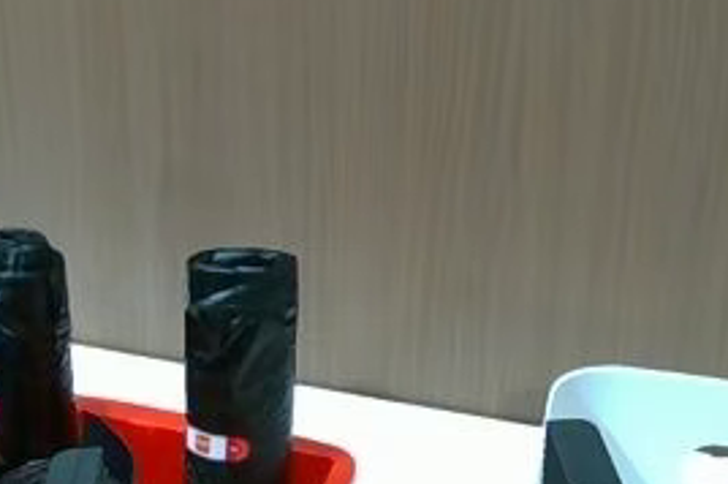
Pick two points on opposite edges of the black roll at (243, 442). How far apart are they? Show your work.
Real size ≈ 4.0 cm
Edges: (189, 440), (287, 444)
Apparent size = √((287 - 189)² + (444 - 440)²) = 98 px
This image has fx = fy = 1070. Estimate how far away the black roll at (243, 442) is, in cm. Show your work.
Depth = focal length · real size / apparent size = 1070 · 4.0 / 98 = 43.7 cm
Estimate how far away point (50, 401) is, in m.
0.462
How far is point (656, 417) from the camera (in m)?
0.447
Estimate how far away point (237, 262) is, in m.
0.434
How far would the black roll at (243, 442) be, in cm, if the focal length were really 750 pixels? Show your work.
Depth = focal length · real size / apparent size = 750 · 4.0 / 98 = 30.6 cm
